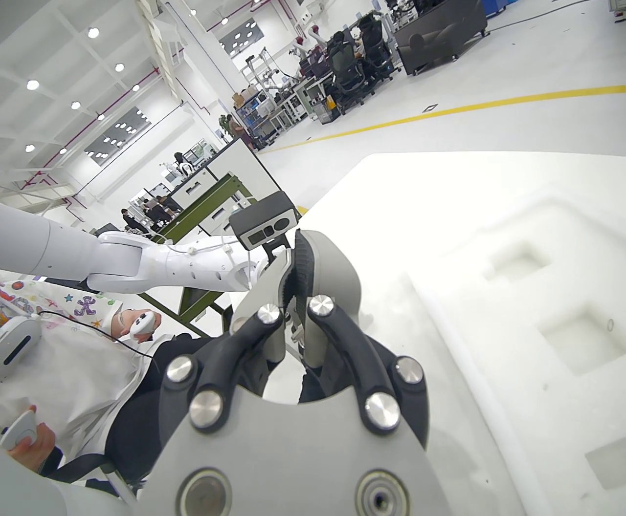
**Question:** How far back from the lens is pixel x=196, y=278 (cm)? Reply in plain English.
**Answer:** Its depth is about 42.3 centimeters.

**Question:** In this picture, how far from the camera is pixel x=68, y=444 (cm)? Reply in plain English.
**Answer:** Its depth is about 49.0 centimeters.

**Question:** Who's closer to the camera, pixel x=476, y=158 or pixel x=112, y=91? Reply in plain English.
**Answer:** Pixel x=476, y=158 is nearer the lens.

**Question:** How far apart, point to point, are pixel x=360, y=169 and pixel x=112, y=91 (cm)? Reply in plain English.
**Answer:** About 758.0 centimeters.

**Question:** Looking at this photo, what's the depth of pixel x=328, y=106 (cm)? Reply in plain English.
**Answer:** Estimated at 437.0 centimeters.

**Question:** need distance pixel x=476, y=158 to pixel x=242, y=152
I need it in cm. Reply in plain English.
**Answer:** Around 171.9 centimeters.

